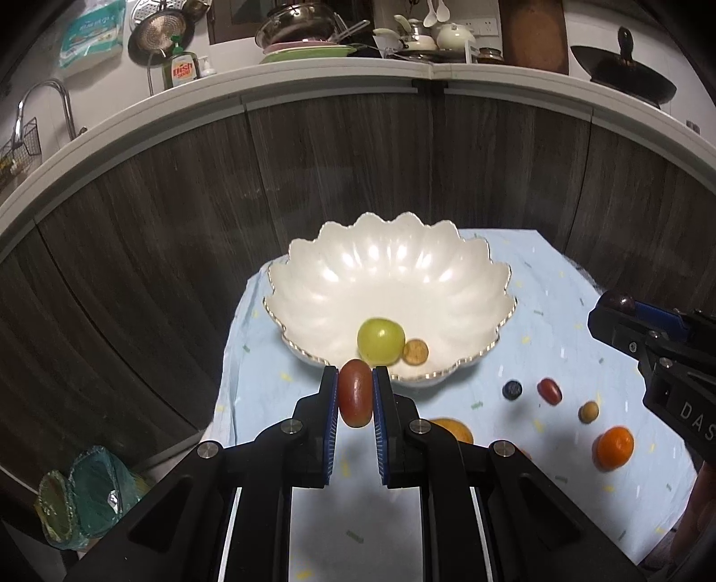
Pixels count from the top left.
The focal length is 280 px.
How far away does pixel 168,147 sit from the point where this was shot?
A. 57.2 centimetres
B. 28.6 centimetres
B.
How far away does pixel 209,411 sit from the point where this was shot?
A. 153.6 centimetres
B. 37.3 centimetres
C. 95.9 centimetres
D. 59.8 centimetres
D.
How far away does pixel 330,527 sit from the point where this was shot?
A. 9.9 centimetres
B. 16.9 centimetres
B.
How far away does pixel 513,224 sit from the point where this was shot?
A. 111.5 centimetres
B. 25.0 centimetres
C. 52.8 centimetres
C.
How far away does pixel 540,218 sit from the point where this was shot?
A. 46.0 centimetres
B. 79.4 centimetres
A.
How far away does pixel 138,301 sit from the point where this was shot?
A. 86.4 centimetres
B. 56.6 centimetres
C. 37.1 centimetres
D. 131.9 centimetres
C.
